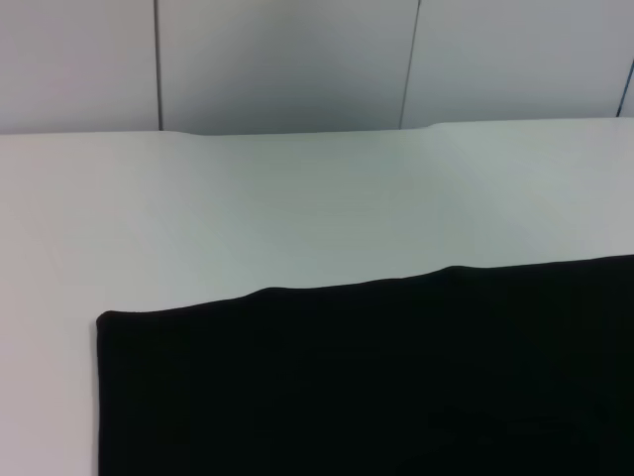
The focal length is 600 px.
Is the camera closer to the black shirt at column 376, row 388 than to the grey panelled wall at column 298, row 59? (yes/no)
Yes
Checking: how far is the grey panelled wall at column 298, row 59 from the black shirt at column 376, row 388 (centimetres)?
55.7 centimetres
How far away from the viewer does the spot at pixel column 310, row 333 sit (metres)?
0.406 metres
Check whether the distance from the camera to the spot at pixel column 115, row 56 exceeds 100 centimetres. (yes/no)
No
